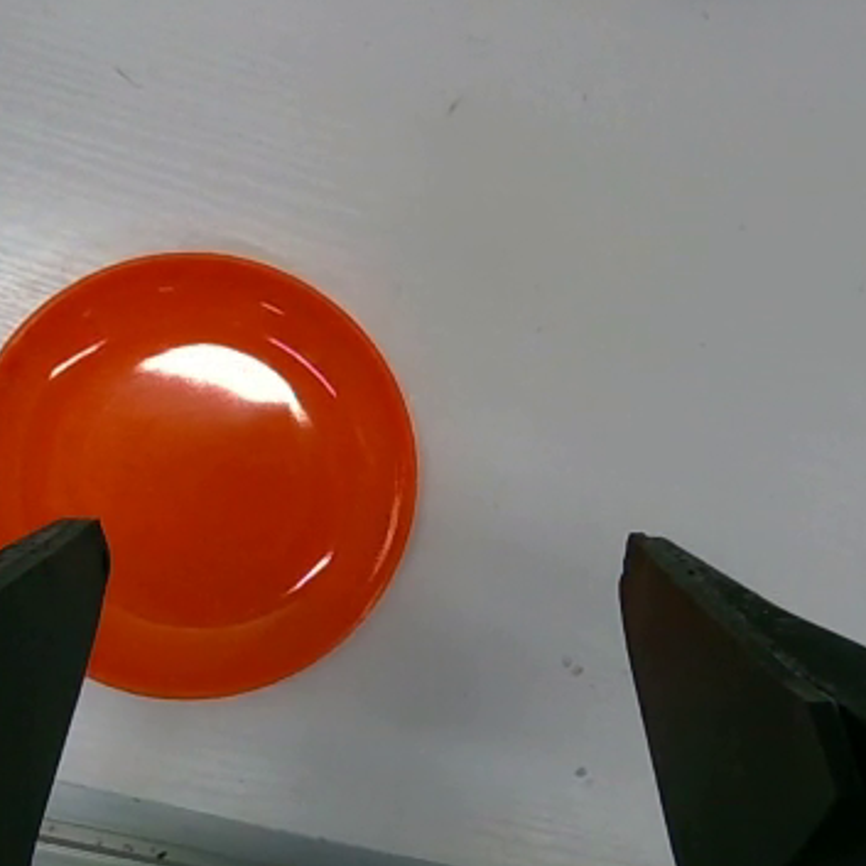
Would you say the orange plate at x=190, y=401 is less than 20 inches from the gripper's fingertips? Yep
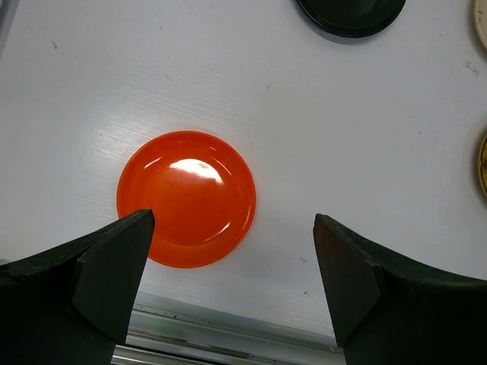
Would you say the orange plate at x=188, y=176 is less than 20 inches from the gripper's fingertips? Yep
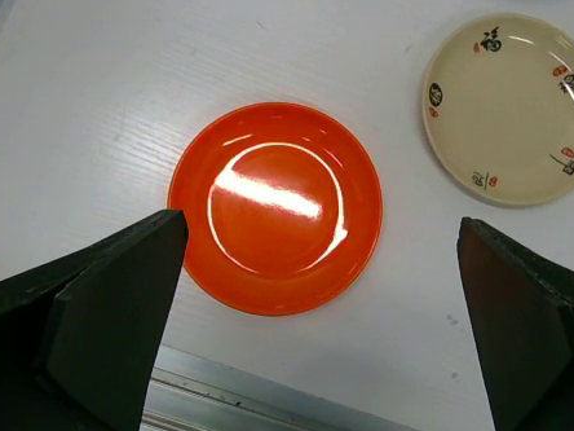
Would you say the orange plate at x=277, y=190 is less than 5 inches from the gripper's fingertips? Nope
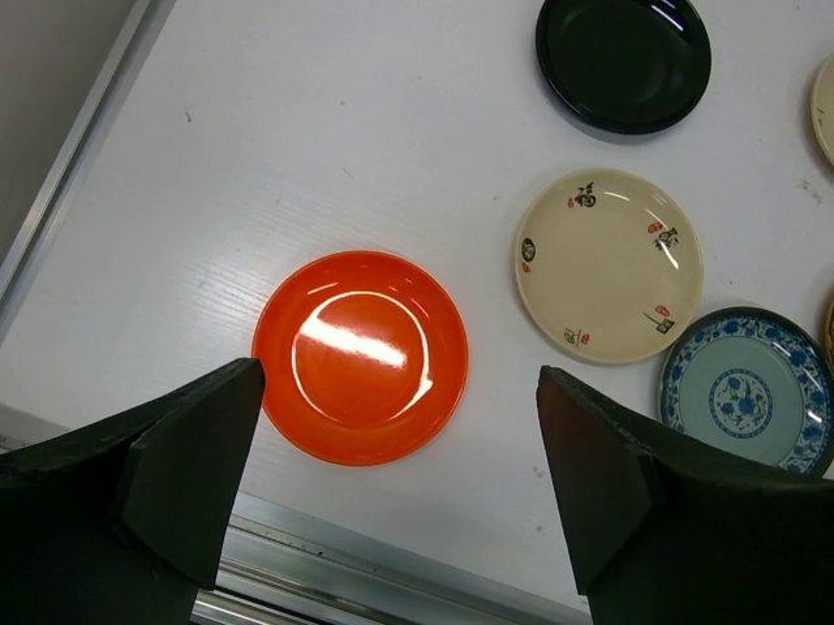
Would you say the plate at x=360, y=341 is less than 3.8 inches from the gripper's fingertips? Nope
